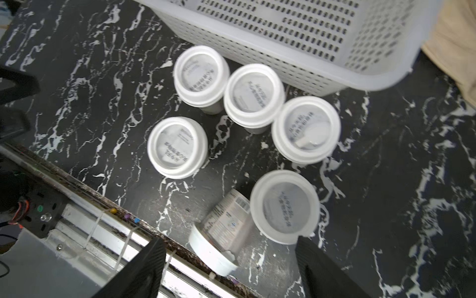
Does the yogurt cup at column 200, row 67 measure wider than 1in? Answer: Yep
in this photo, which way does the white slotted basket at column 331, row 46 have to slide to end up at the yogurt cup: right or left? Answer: Left
